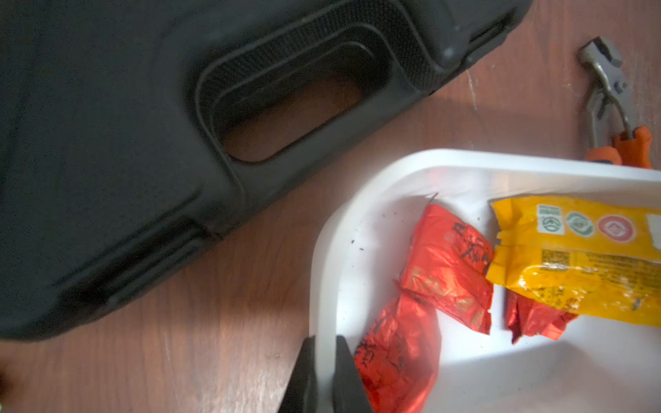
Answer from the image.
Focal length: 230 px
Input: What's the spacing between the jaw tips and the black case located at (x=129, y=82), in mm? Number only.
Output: 105
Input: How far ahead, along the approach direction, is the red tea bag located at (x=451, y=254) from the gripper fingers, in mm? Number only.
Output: 49
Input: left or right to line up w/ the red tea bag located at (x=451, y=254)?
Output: right
